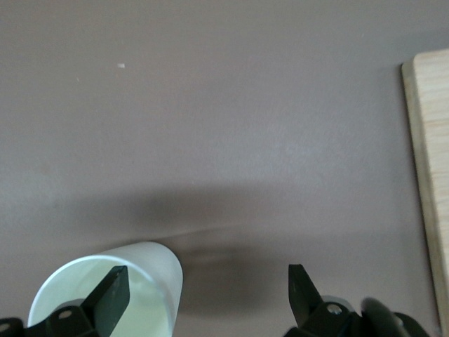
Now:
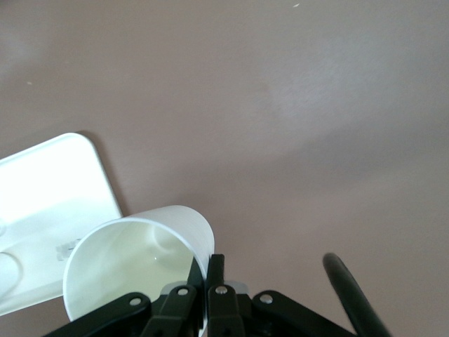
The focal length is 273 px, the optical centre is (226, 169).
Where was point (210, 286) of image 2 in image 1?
on the gripper
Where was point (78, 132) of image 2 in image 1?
out of view
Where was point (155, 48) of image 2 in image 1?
out of view
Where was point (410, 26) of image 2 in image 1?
[271, 144]
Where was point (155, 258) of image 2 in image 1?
moved
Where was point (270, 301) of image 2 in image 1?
on the gripper
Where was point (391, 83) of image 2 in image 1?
[225, 219]
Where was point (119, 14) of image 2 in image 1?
out of view
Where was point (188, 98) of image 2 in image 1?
out of view
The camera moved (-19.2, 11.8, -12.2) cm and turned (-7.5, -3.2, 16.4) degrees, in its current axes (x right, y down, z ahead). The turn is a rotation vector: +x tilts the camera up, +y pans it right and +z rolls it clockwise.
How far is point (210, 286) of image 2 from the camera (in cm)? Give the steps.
Same point in image 1: it moves with the camera, so can't triangulate
Estimated depth ≈ 12.4 cm
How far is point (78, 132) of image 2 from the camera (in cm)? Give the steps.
Same point in image 1: out of view, so can't triangulate
Estimated depth ≈ 38.6 cm
